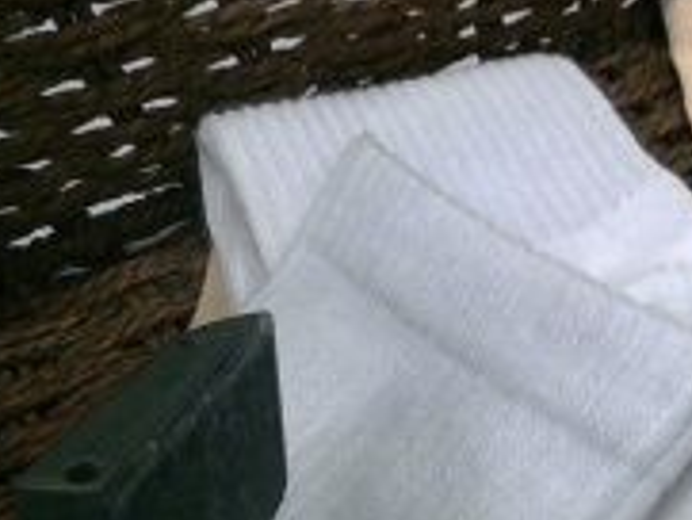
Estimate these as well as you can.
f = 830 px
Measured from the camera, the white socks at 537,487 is ten centimetres away.
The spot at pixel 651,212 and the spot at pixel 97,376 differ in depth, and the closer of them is the spot at pixel 651,212.
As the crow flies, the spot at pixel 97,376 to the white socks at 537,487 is eleven centimetres.
